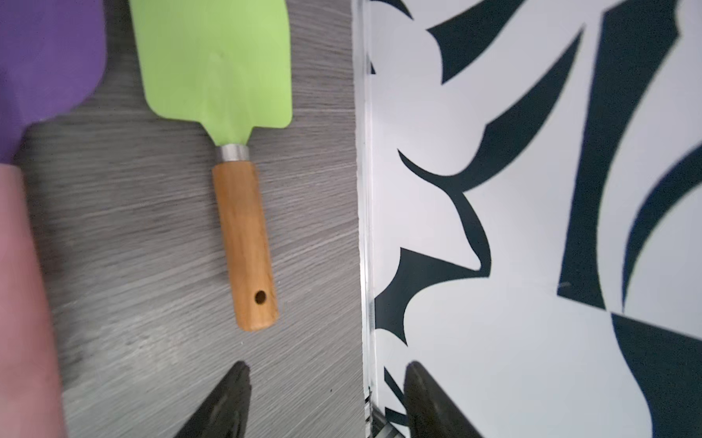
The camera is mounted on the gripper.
Tell me the distance between pixel 101,196 and pixel 476,375. (Unit: centimeters) A rough figure will do.
Answer:
About 32 cm
depth from camera for pixel 189,220
(Unit: centimeters) A rough figure will do.
Answer:
About 13 cm
the camera and pixel 476,375 less than 60 cm apart?
Answer:
Yes
